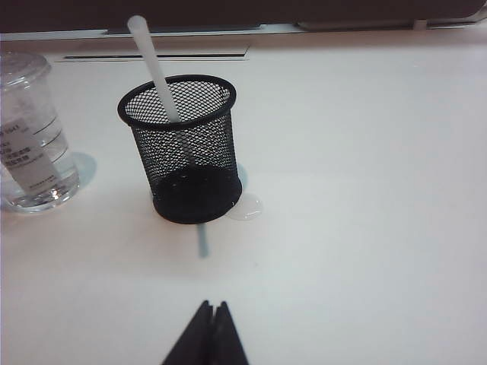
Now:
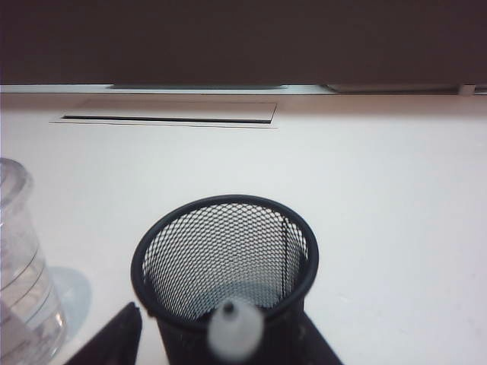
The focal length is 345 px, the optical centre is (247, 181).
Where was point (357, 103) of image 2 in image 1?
[322, 38]
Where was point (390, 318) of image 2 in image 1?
[305, 170]
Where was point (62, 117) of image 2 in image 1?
[64, 57]
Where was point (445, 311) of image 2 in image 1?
[344, 164]
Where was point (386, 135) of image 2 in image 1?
[339, 62]
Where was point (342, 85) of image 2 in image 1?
[311, 23]
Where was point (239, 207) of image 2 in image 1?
[192, 83]
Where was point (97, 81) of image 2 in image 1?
[93, 27]
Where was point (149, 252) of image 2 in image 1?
[130, 104]
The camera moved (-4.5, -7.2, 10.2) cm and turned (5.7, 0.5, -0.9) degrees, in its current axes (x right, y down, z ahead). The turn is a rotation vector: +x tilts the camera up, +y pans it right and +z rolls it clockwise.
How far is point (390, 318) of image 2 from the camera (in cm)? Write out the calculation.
Same point in image 1: (305, 170)
Lens distortion: small
Corrected for the turn = (305, 170) rotated by (-5.7, -0.5, 0.9) degrees = (302, 205)
Parallax in y = 205 − 318 = -113 px
Pixels from centre = 205 − 181 = 24 px
Depth = (focal length × move down − pixels from centre × move ahead) ÷ parallax = (345 × (-7.2) − 24 × 10.2) ÷ (-113) = (-2484 − 244.8) ÷ (-113) = -2728.8 ÷ (-113) = 24.1 cm
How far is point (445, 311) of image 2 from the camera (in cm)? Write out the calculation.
Same point in image 1: (344, 164)
Lens distortion: small
Corrected for the turn = (344, 164) rotated by (-5.7, -0.5, 0.9) degrees = (341, 200)
Parallax in y = 200 − 311 = -111 px
Pixels from centre = 200 − 181 = 19 px
Depth = (focal length × move down − pixels from centre × move ahead) ÷ parallax = (345 × (-7.2) − 19 × 10.2) ÷ (-111) = (-2484 − 193.8) ÷ (-111) = -2677.8 ÷ (-111) = 24.1 cm
